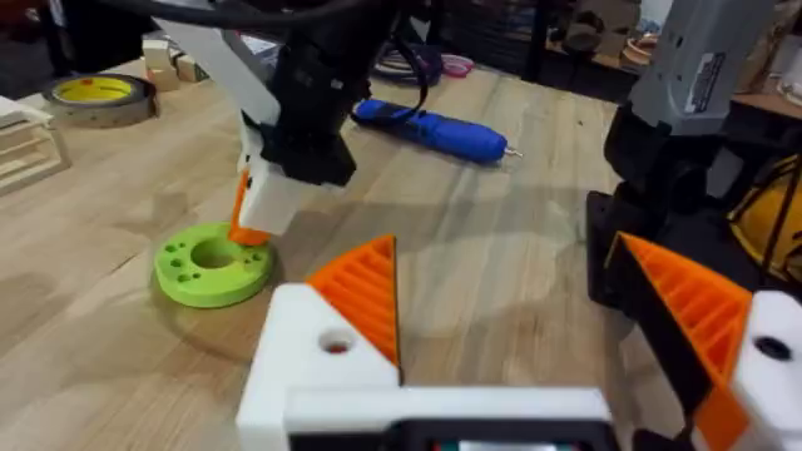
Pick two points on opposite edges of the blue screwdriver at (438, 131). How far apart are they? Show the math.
Actual size ≈ 4.2 cm
Edge pixels: (435, 148), (442, 116)
Size in the image = √((442 - 435)² + (148 - 116)²) = 33 px
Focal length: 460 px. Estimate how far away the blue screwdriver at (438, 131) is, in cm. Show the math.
Distance from the camera = focal length × actual size / size in the image = 460 × 4.2 / 33 = 58.5 cm
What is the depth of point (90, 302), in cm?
33.9
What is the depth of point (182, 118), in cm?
58.2
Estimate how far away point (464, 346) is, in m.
0.357
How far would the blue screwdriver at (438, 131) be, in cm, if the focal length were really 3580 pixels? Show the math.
Distance from the camera = focal length × actual size / size in the image = 3580 × 4.2 / 33 = 455.6 cm
